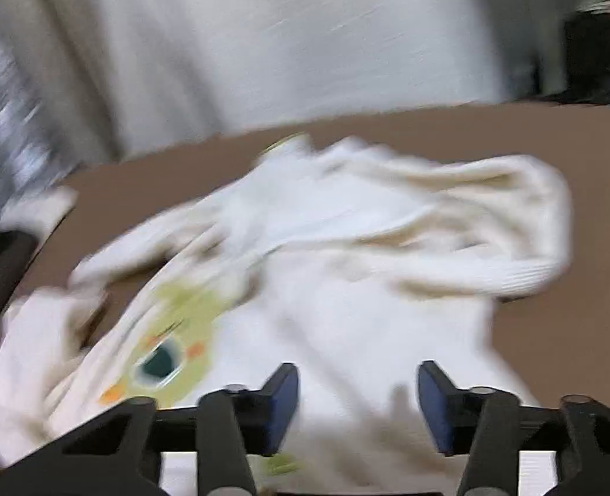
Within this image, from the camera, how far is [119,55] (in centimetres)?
88.9

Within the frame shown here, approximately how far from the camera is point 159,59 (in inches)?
31.87

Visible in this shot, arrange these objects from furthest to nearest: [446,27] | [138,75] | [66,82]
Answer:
1. [66,82]
2. [138,75]
3. [446,27]

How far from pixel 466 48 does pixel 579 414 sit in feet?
2.258

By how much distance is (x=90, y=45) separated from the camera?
3.775 ft

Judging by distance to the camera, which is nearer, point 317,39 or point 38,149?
point 317,39

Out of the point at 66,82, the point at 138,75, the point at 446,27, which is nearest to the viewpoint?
the point at 446,27

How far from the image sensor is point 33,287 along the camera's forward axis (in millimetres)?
552

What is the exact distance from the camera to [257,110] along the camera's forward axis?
75.8 cm

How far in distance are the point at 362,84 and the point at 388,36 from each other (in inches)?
3.73

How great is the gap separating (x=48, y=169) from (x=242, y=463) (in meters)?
1.414

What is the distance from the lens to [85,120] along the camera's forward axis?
1.214 metres

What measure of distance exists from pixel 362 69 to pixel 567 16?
38.3 centimetres

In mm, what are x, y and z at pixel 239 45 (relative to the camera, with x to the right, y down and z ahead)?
(-121, -353, 700)

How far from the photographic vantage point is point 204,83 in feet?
2.478

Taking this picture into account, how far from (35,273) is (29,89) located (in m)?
0.866

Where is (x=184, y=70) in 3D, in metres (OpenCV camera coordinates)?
(-0.240, -0.345, 0.778)

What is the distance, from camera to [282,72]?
71.6 centimetres

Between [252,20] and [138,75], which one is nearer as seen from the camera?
[252,20]

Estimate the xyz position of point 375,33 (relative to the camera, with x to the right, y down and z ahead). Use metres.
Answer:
(0.104, -0.344, 0.630)

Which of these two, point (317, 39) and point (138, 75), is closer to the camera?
point (317, 39)

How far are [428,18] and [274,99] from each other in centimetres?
30.2

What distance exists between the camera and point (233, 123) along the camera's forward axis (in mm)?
775
